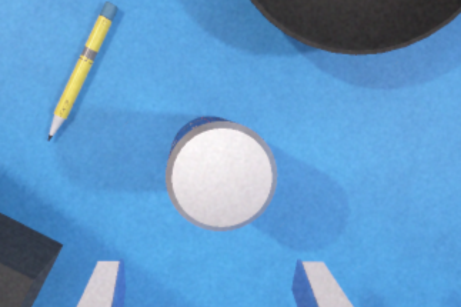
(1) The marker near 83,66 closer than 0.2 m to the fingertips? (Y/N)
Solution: N
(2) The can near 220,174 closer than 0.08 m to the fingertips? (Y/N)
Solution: N
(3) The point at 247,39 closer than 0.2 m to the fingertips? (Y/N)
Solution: N
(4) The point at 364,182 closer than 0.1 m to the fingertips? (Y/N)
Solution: N
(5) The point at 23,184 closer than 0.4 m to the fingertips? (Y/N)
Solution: Y
